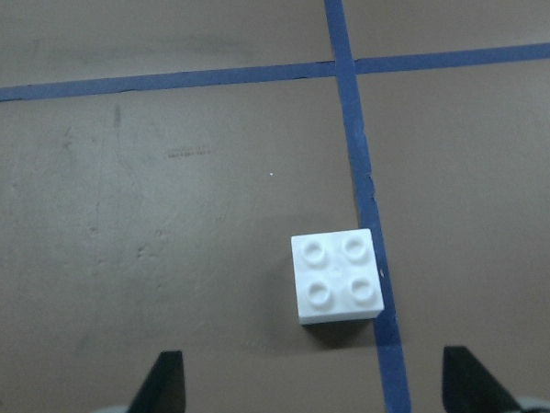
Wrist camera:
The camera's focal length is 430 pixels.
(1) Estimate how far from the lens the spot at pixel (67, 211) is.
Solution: 20.2 centimeters
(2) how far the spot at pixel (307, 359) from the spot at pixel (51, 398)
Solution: 10.3 centimeters
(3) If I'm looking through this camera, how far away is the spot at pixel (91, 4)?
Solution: 25.4 centimeters
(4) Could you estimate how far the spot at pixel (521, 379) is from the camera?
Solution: 16.4 centimeters
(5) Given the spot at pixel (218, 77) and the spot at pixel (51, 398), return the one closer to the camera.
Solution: The spot at pixel (51, 398)
